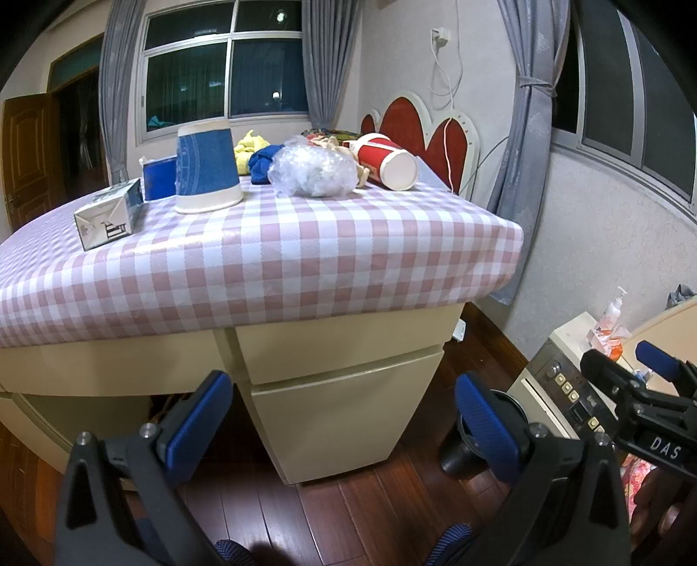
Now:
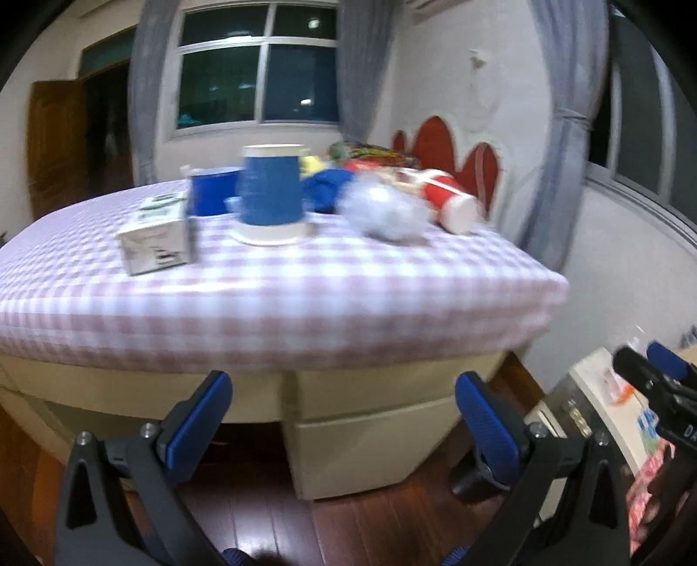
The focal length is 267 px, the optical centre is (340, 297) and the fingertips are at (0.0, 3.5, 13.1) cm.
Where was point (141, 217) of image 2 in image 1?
[94, 200]
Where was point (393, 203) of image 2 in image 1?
[317, 160]
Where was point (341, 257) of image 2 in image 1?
[262, 212]
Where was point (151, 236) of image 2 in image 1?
[100, 213]
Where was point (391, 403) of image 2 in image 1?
[348, 365]
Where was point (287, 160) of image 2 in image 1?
[217, 134]
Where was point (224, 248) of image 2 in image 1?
[164, 220]
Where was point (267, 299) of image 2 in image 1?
[191, 252]
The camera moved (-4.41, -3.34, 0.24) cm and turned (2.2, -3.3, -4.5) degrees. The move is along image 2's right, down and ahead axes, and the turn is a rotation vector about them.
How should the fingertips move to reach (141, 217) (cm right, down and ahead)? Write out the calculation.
Match in image 1: (94, 200)
Lens distortion: too large to triangulate
Estimated depth ≈ 16.9 cm
Right of the camera ≈ -16.7 cm
Down from the camera ≈ -6.8 cm
Offset = (right, down, depth) - fingertips = (-16.7, -6.8, 16.9) - (0.0, 3.5, 13.1) = (-16.7, -10.3, 3.8) cm
Between the fingers? no
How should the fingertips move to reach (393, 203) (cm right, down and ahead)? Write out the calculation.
Match in image 1: (317, 160)
Lens distortion: too large to triangulate
Estimated depth ≈ 19.6 cm
Right of the camera ≈ 4.1 cm
Down from the camera ≈ -7.4 cm
Offset = (right, down, depth) - fingertips = (4.1, -7.4, 19.6) - (0.0, 3.5, 13.1) = (4.1, -10.9, 6.5) cm
Between the fingers? no
